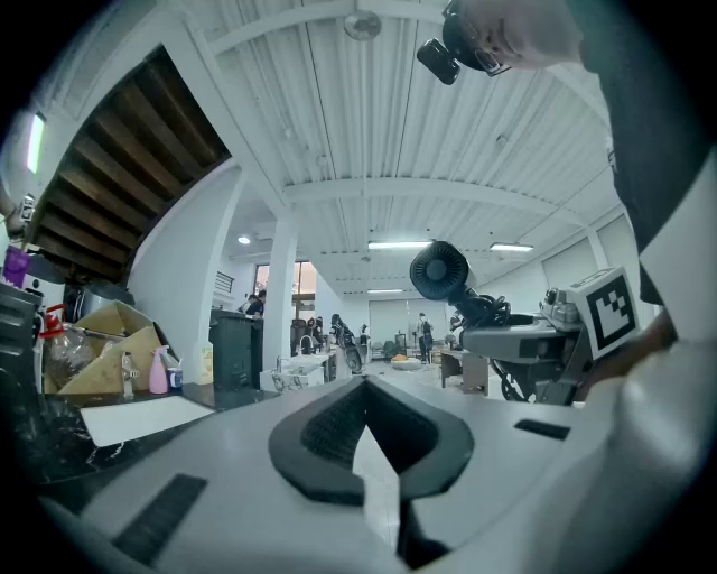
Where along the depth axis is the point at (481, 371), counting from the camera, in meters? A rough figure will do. approx. 2.2 meters
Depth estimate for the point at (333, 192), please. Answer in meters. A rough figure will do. approx. 1.8 meters
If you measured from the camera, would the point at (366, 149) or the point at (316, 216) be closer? the point at (366, 149)
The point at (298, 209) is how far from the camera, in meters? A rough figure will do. approx. 2.2 meters
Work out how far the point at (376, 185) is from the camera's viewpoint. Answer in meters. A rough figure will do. approx. 1.8 meters
